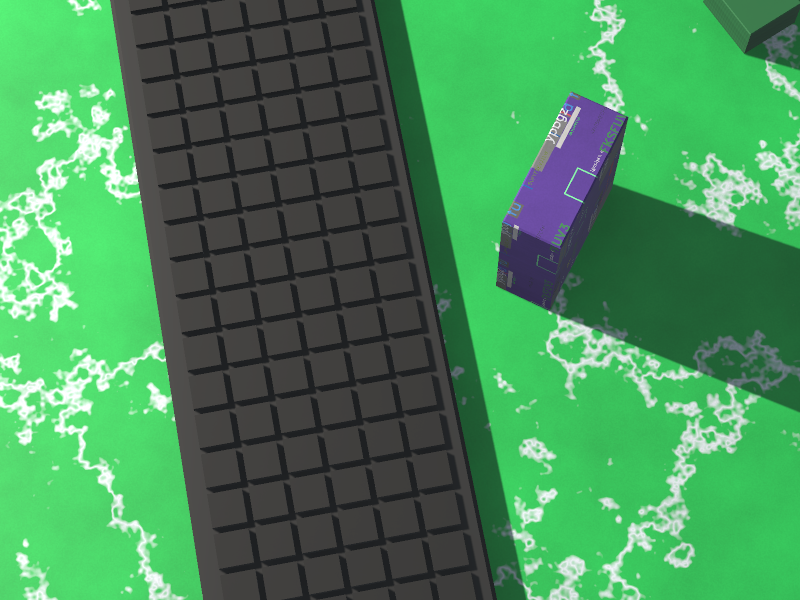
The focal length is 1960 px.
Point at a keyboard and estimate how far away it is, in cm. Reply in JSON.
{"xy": [297, 305], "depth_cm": 92.6}
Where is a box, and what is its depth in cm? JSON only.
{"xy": [559, 200], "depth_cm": 86.4}
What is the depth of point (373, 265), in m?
0.932
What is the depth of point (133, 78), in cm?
96.5
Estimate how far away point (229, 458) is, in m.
0.899
